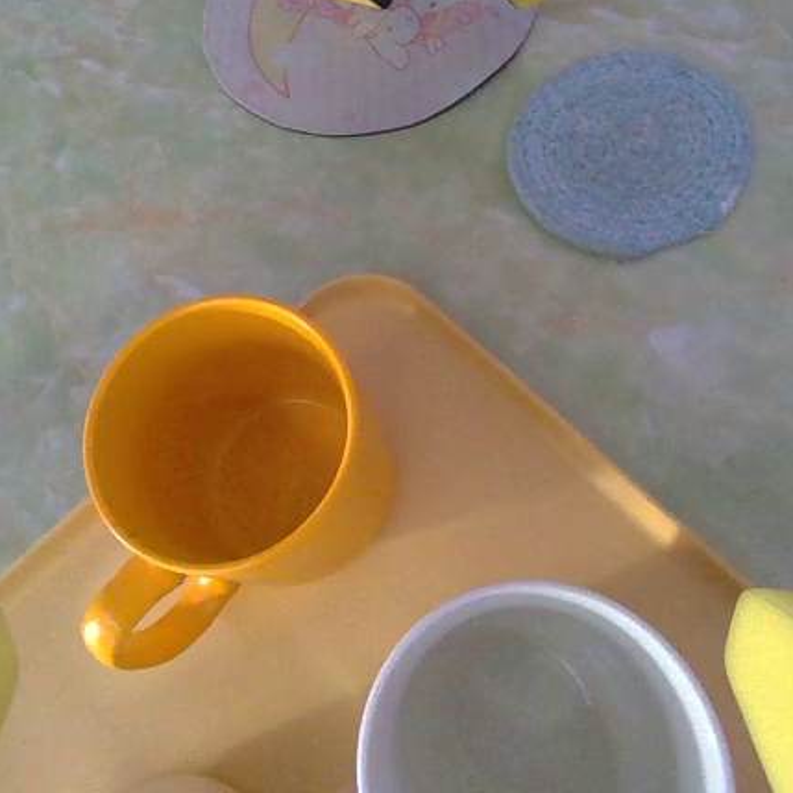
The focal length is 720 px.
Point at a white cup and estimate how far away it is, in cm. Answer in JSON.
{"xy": [546, 719], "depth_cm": 24.4}
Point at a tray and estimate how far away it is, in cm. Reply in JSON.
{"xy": [500, 463], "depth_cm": 28.3}
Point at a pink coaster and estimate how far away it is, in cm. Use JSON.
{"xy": [370, 45], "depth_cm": 37.2}
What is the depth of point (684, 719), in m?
0.16
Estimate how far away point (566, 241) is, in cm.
31.5
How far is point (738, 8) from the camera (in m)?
0.34
